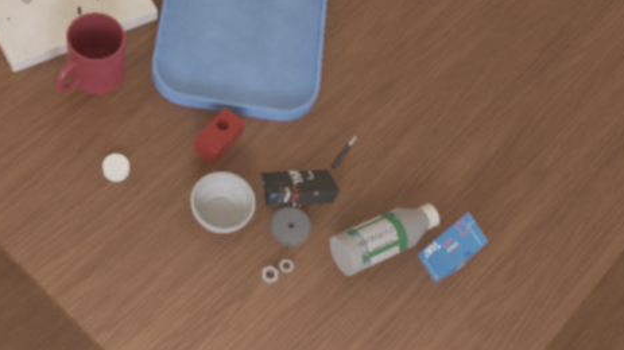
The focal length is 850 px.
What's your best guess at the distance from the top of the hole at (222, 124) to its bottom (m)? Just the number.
0.01
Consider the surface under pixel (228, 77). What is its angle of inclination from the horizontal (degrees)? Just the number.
0
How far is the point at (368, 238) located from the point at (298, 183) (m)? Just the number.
0.12
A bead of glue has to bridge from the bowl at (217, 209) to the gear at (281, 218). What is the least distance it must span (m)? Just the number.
0.03
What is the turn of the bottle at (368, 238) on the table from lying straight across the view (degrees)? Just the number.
29
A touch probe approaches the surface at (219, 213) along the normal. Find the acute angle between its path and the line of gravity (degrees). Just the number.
0
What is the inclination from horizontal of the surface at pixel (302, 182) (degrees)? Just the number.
39
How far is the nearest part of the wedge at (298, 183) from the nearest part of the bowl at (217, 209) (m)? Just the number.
0.02
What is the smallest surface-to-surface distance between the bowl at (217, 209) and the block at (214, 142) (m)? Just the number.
0.03
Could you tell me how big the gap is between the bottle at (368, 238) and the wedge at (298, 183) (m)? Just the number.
0.05
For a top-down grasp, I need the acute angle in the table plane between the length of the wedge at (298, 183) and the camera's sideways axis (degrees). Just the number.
9
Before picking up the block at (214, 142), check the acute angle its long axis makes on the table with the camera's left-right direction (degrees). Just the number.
54
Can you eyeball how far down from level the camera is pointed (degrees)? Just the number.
61
